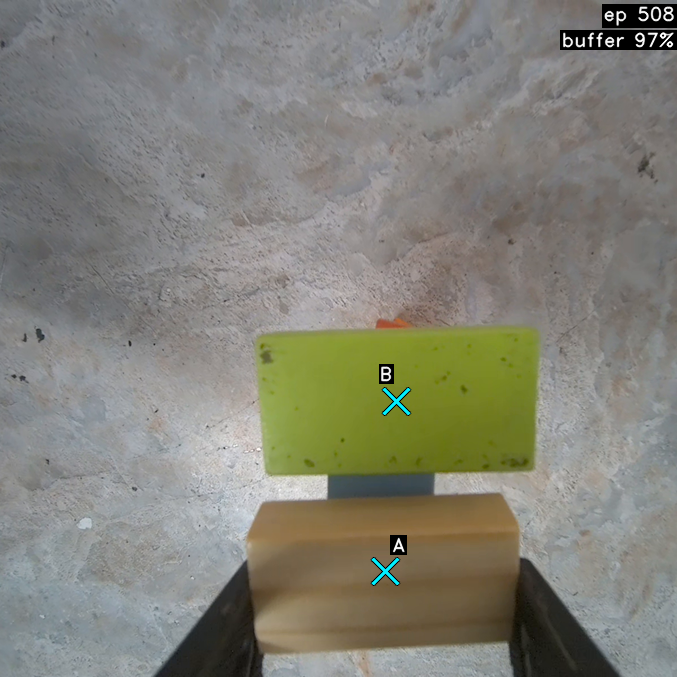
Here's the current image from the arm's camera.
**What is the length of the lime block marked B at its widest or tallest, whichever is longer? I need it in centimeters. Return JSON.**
{"estimate_cm": 5.9}

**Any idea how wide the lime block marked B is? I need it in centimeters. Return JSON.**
{"estimate_cm": 2.9}

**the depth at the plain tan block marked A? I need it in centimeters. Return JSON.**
{"estimate_cm": 8.2}

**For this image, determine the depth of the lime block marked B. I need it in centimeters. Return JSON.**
{"estimate_cm": 8.1}

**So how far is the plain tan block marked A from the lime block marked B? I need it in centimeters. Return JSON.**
{"estimate_cm": 3.4}

